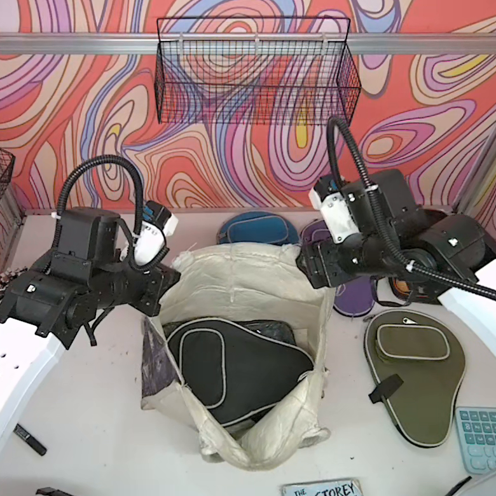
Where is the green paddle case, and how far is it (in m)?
(404, 342), 0.981 m
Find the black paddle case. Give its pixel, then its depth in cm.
(234, 372), 83.4 cm
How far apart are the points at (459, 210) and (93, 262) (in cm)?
106.7
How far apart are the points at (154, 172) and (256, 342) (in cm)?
53.0
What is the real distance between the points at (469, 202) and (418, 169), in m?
0.174
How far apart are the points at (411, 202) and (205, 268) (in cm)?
35.6
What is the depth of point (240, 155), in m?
1.144
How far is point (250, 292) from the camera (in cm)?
85.6
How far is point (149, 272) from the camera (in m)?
0.623
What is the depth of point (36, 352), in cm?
45.0
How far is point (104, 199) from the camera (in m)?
1.234
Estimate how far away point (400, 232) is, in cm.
51.3
